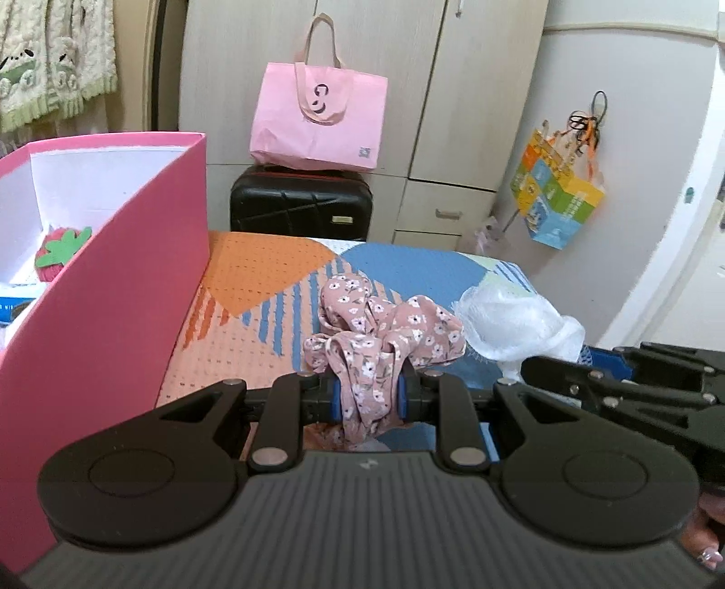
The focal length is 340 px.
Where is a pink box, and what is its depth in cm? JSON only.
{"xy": [84, 364], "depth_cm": 8.8}
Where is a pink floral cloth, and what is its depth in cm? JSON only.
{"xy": [351, 313], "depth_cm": 15.8}
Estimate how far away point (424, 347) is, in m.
0.15
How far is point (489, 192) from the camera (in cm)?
111.6
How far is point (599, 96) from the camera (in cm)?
62.3
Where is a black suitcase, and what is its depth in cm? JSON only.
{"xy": [273, 199], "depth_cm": 75.8}
